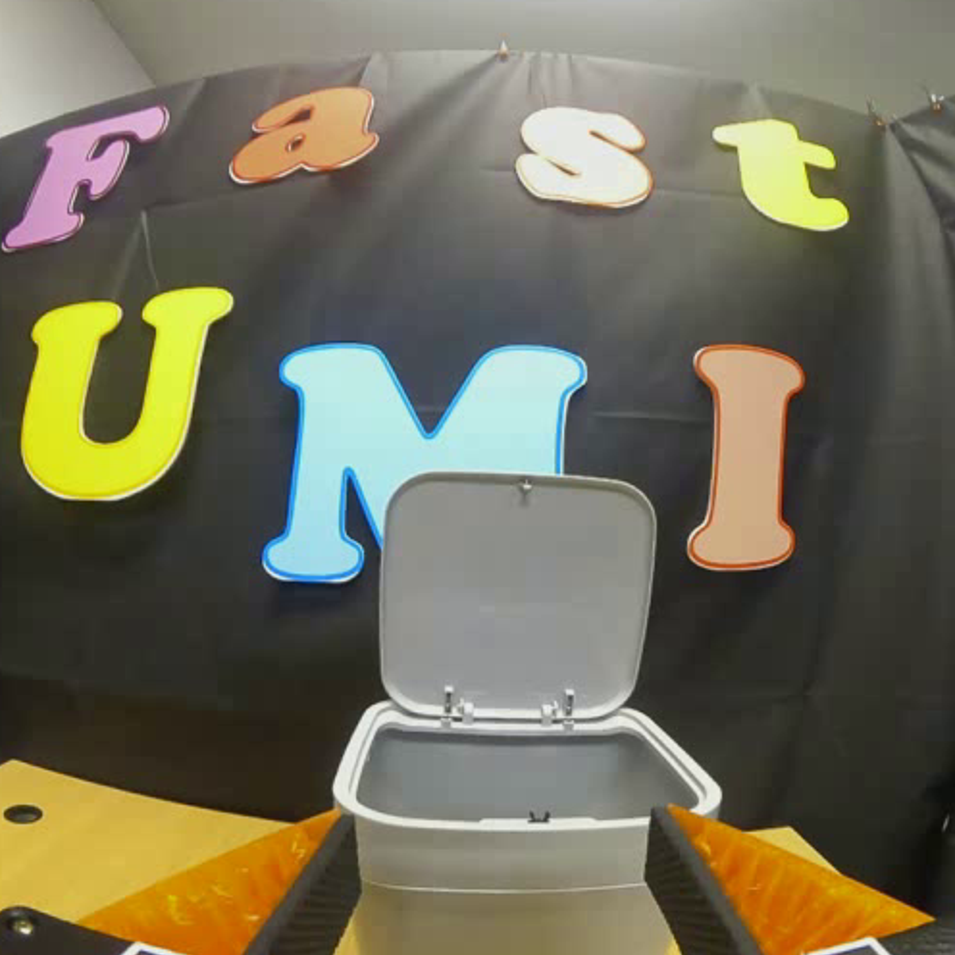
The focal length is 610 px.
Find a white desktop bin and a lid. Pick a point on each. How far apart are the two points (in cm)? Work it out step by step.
White desktop bin: at (507, 774), depth ≈ 44.8 cm
Lid: at (516, 547), depth ≈ 42.4 cm
Difference across the image ≈ 19.8 cm
Depth difference = 44.8 − 42.4 = 2.4 cm
Distance = √(difference across the image² + depth difference²) = √(19.8² + 2.4²) = 19.9 cm
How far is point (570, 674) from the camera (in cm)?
44.8
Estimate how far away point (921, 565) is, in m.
0.668
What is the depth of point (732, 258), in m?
0.670
